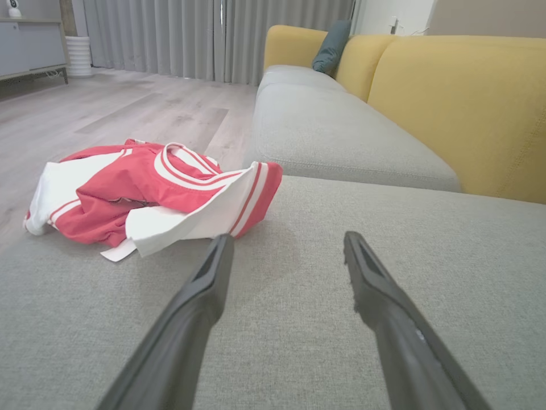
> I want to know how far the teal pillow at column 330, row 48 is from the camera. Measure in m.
2.26 m.
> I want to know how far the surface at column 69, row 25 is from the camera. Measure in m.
2.77 m.
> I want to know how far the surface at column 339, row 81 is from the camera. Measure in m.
2.20 m.
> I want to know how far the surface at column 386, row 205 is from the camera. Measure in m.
0.41 m.
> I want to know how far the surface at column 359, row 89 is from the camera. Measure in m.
1.69 m.
